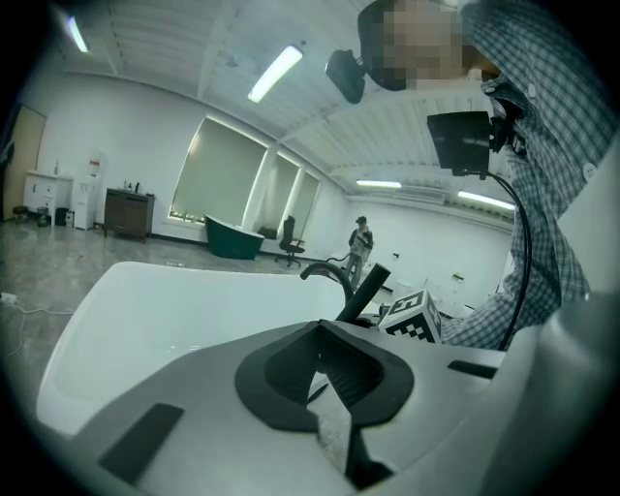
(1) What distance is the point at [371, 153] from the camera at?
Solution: 313 cm
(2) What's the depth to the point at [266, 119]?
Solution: 282 cm
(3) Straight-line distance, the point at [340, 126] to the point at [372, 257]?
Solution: 421 cm
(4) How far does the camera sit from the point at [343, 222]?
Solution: 611 cm
